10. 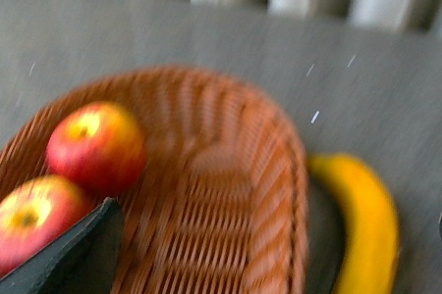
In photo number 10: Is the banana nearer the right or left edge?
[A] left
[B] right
[B] right
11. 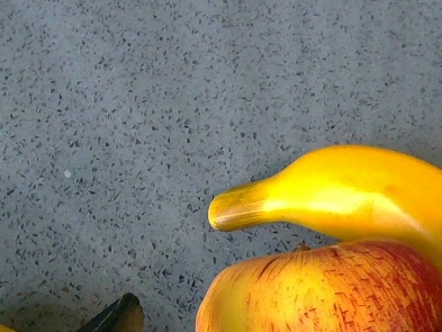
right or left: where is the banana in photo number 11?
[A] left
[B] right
[B] right
